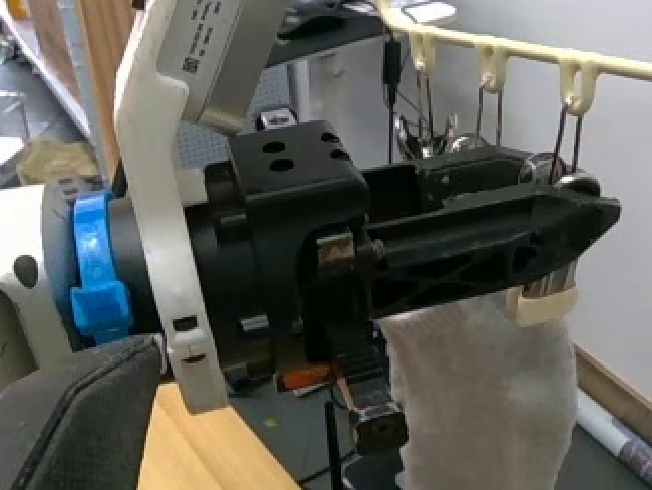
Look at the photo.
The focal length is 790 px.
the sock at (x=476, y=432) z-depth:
266 millimetres
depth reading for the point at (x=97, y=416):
82 millimetres
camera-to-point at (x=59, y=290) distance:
170 millimetres
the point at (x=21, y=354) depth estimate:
176 millimetres
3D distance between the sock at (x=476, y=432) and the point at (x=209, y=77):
163 millimetres
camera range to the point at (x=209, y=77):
160 millimetres
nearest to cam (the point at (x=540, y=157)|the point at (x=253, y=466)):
the point at (x=540, y=157)
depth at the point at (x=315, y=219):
174 millimetres
